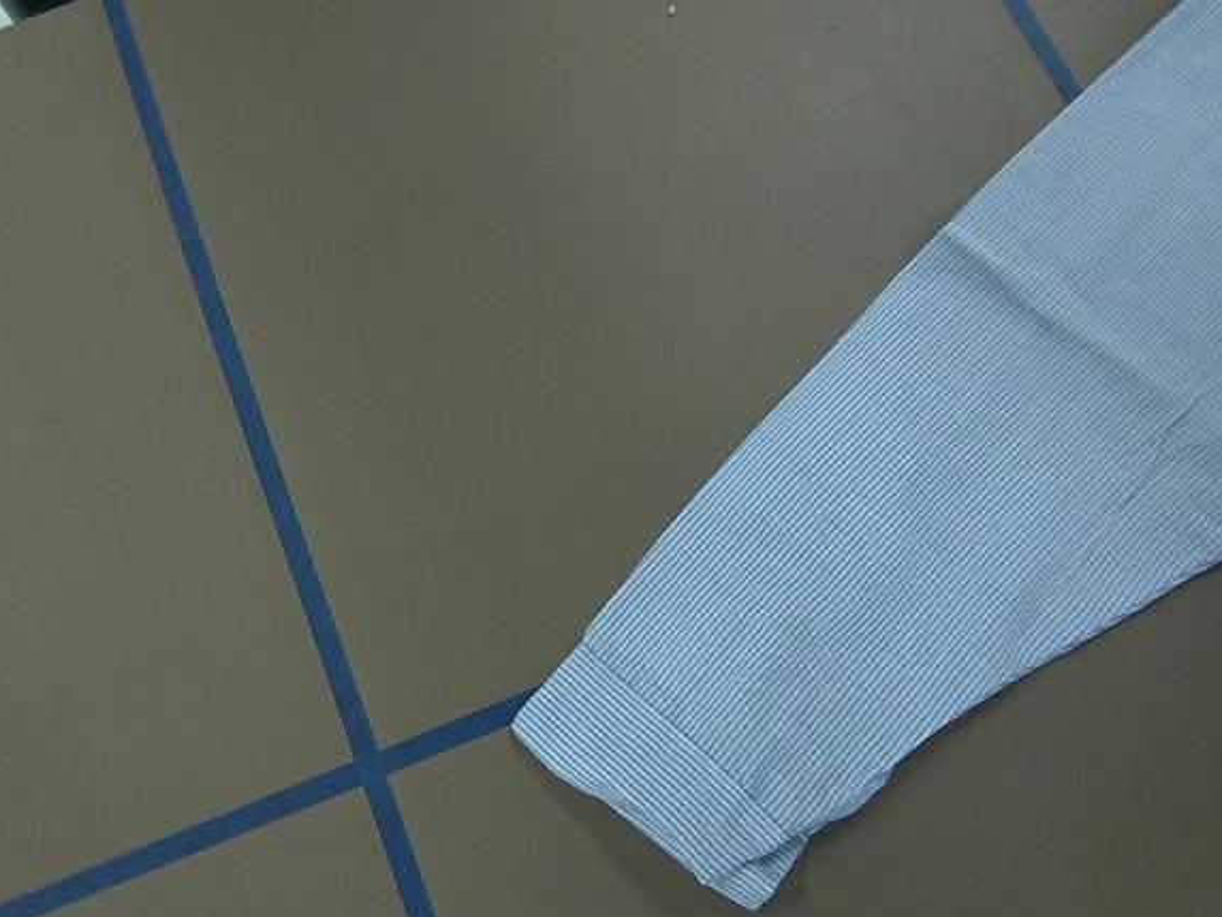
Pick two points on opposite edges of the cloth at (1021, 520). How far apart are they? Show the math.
Real size: about 15.7 cm
Endpoints: (841, 340), (1119, 618)
Size in the image = sqrt((1119 - 841)^2 + (618 - 340)^2) = 393 px
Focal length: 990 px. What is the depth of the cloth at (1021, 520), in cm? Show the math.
Distance = focal length * real size / size in the image = 990 * 15.7 / 393 = 39.5 cm
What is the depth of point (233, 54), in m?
0.475
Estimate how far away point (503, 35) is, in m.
0.473
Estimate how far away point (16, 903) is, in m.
0.381
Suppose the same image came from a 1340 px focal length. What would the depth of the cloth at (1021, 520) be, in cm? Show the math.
Distance = focal length * real size / size in the image = 1340 * 15.7 / 393 = 53.5 cm
